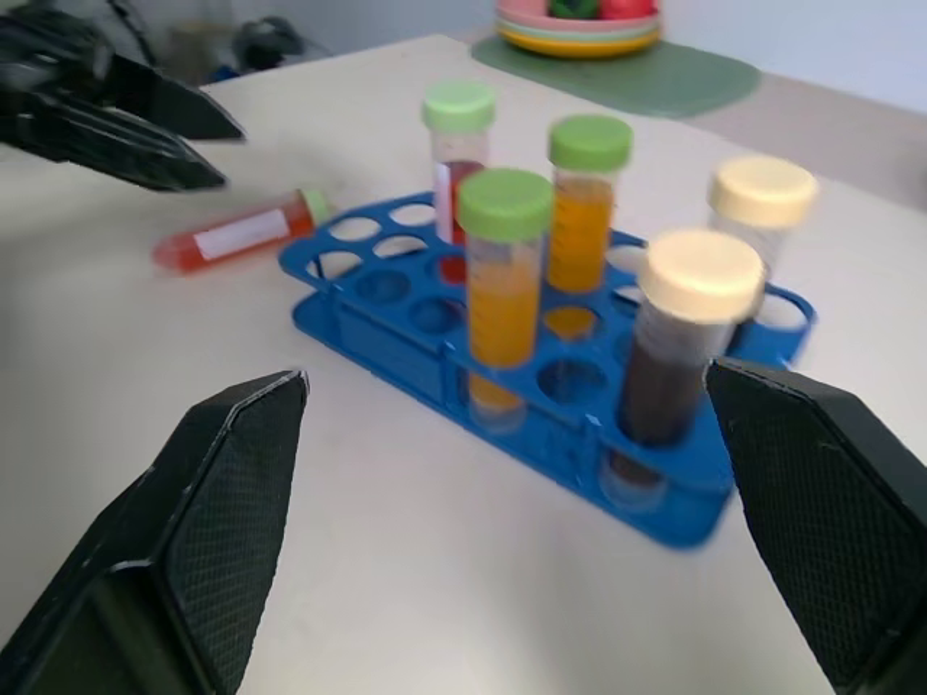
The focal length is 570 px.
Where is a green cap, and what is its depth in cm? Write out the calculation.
Location: (503, 203)
Endpoints: (459, 205), (552, 205)
Apparent size = 552 - 459 = 93 px
Physical size ~ 3.2 cm
Depth = focal length * physical size / apparent size = 570 * 3.2 / 93 = 19.6 cm
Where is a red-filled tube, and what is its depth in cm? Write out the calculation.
Location: (189, 252)
Endpoints: (156, 259), (327, 205)
Apparent size = sqrt((327 - 156)**2 + (259 - 205)**2) = 179 px
Physical size ~ 11.5 cm
Depth = focal length * physical size / apparent size = 570 * 11.5 / 179 = 36.6 cm
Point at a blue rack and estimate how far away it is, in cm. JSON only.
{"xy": [387, 314], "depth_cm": 26.2}
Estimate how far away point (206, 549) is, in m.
0.063
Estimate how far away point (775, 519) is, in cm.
7.9
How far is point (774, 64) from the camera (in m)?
0.604
